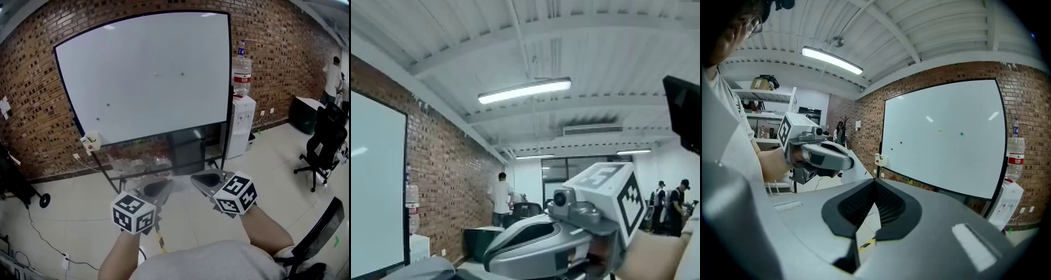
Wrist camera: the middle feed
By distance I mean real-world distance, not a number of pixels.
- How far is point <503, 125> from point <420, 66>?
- Roughly 8.3 ft
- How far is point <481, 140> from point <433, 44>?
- Roughly 8.6 ft
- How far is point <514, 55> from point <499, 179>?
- Roughly 8.7 ft
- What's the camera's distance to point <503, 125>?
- Roughly 13.9 ft
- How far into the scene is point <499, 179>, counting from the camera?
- Roughly 12.9 ft
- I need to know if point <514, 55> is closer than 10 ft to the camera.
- Yes
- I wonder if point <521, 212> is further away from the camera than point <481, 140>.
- No
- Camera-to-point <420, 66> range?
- Roughly 6.3 ft
